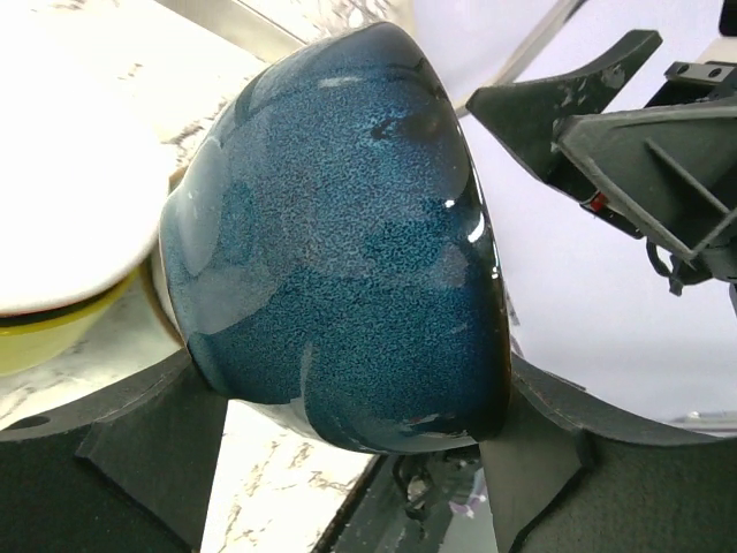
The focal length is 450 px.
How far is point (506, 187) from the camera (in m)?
0.658
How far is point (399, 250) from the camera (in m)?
0.083
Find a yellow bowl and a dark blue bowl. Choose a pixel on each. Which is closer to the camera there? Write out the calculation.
Yellow bowl: pixel (35, 336), depth ≈ 14.7 cm
Dark blue bowl: pixel (331, 262), depth ≈ 8.5 cm
Compare the depths: 8.5 < 14.7
Answer: dark blue bowl
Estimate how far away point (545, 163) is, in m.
0.276
